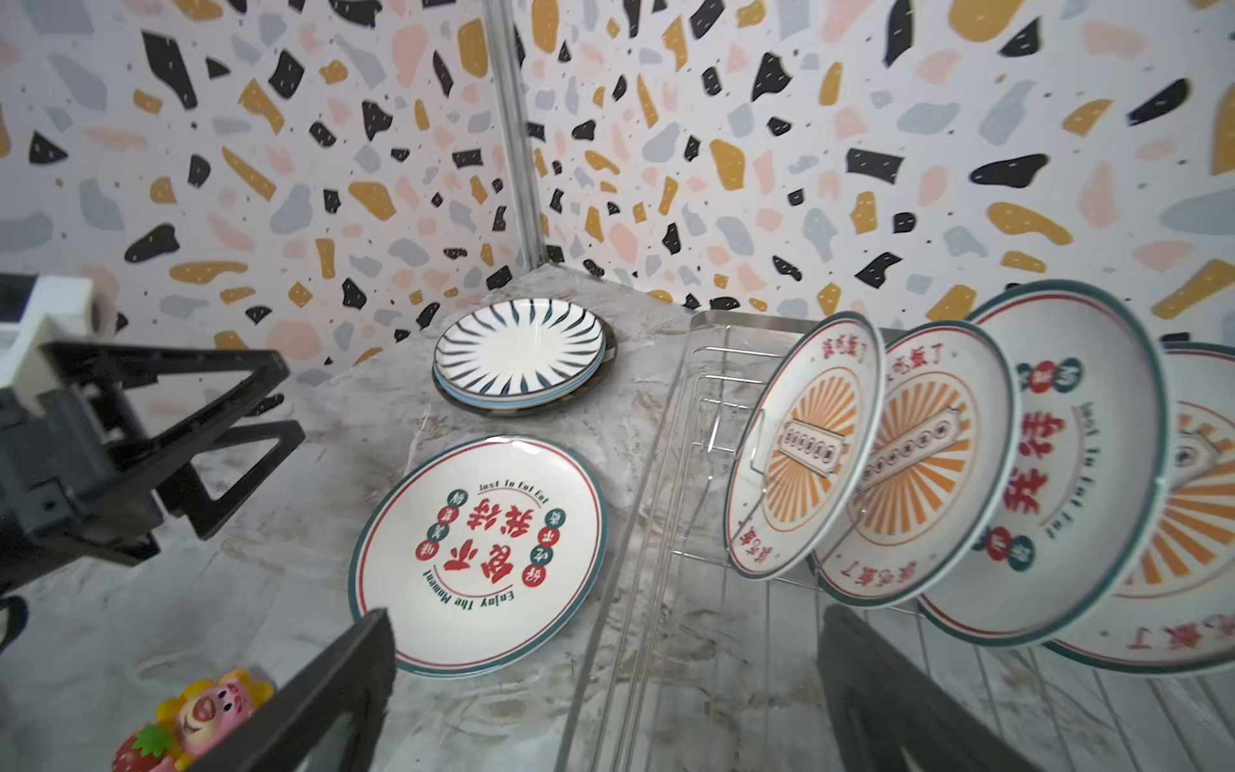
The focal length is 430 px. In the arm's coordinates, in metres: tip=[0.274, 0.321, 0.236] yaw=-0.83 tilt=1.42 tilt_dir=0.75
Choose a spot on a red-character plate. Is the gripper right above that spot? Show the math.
Red-character plate: at (1061, 545)
Where the gripper would land: below the image
Error right in the image: about 0.219 m
Error up in the image: about 0.081 m
Image right, in the arm's axes = (cos(yaw), sin(yaw)) = (cos(-0.83), sin(-0.83)) = (0.675, -0.738)
Image up, in the arm's axes = (-sin(yaw), cos(yaw)) = (0.738, 0.675)
Move = error right * image right + error up * image up = 0.219 * (0.675, -0.738) + 0.081 * (0.738, 0.675) = (0.208, -0.107) m
Target = tip + move = (0.274, 0.321) + (0.208, -0.107) = (0.482, 0.214) m
Length of the move = sqrt(0.208^2 + (-0.107)^2) = 0.234 m
Lined up (within 0.02 m)? 0.234 >= 0.02, so no
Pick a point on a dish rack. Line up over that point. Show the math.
Dish rack: at (701, 687)
Where the gripper would land: below the image
Error right in the image: about 0.048 m
Error up in the image: about 0.073 m
Image right, in the arm's axes = (cos(yaw), sin(yaw)) = (cos(-0.83), sin(-0.83)) = (0.675, -0.738)
Image up, in the arm's axes = (-sin(yaw), cos(yaw)) = (0.738, 0.675)
Move = error right * image right + error up * image up = 0.048 * (0.675, -0.738) + 0.073 * (0.738, 0.675) = (0.086, 0.014) m
Target = tip + move = (0.274, 0.321) + (0.086, 0.014) = (0.360, 0.335) m
Length of the move = sqrt(0.086^2 + 0.014^2) = 0.087 m
Already lined up (within 0.02 m)? 0.087 >= 0.02, so no
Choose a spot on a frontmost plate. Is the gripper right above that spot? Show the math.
Frontmost plate: at (808, 435)
Where the gripper would land: below the image
Error right in the image: about 0.134 m
Error up in the image: about 0.176 m
Image right, in the arm's axes = (cos(yaw), sin(yaw)) = (cos(-0.83), sin(-0.83)) = (0.675, -0.738)
Image up, in the arm's axes = (-sin(yaw), cos(yaw)) = (0.738, 0.675)
Move = error right * image right + error up * image up = 0.134 * (0.675, -0.738) + 0.176 * (0.738, 0.675) = (0.220, 0.020) m
Target = tip + move = (0.274, 0.321) + (0.220, 0.020) = (0.494, 0.341) m
Length of the move = sqrt(0.220^2 + 0.020^2) = 0.221 m
Lined up (within 0.02 m)? 0.221 >= 0.02, so no
